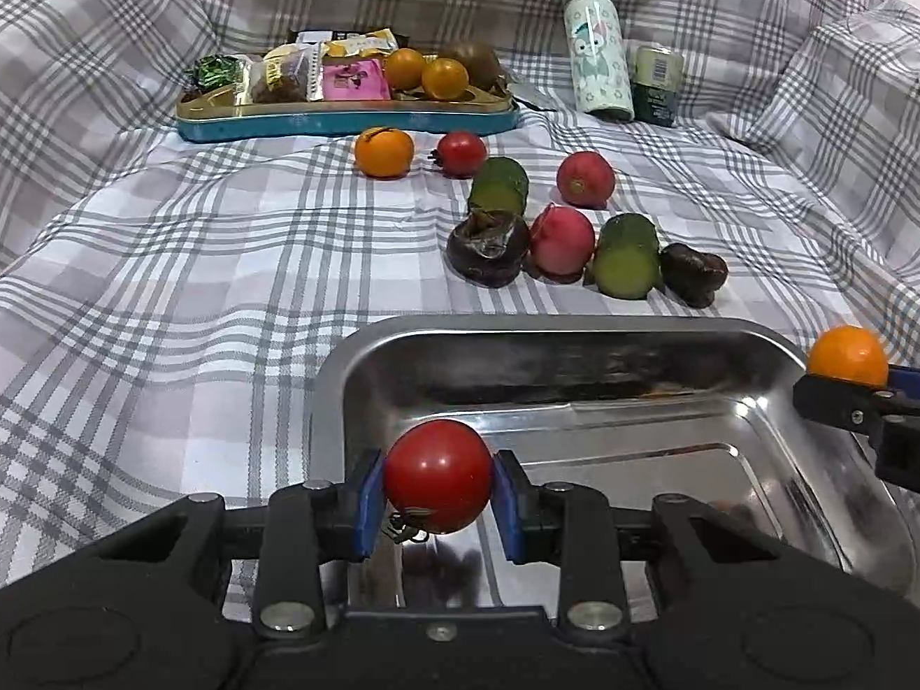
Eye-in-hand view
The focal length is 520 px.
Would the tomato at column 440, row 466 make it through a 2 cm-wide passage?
no
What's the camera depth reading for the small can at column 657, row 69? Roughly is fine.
It's about 50 cm away.
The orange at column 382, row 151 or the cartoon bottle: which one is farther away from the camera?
My answer is the cartoon bottle.
